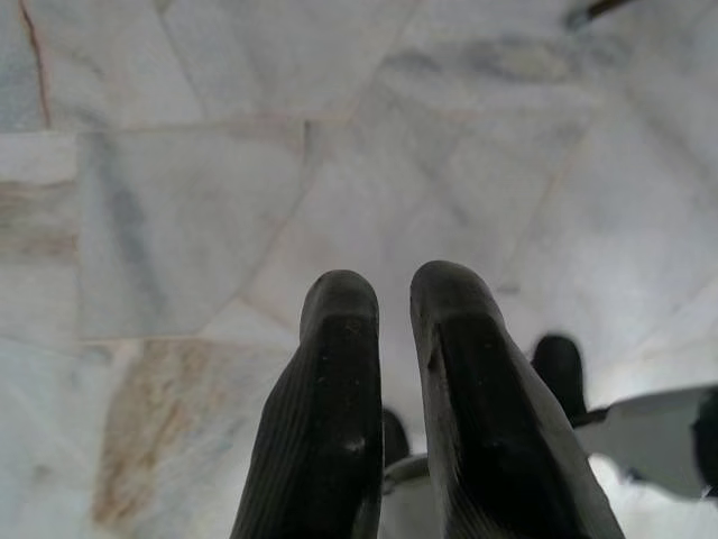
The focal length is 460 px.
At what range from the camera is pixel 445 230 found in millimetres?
660

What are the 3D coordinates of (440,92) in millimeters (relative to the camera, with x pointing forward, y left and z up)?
(679, -114, 262)

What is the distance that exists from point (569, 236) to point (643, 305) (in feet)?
0.480

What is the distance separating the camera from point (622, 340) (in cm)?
65.4

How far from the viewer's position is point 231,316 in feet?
2.132

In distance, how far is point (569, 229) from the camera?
663 millimetres

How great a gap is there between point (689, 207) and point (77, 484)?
965mm

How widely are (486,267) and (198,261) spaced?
0.415 m

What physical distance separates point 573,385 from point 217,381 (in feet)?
1.534

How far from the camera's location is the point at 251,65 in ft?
2.248

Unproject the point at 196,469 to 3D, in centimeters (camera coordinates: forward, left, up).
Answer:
(63.5, 23.3, -28.0)

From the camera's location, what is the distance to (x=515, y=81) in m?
0.681

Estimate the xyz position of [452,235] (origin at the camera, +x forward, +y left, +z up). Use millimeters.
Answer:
(660, -128, 49)

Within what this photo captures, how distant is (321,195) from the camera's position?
66.4cm

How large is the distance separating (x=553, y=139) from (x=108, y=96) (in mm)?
670

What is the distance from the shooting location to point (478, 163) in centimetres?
66.9

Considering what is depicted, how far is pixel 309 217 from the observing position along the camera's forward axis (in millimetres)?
662

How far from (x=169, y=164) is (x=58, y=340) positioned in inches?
11.74
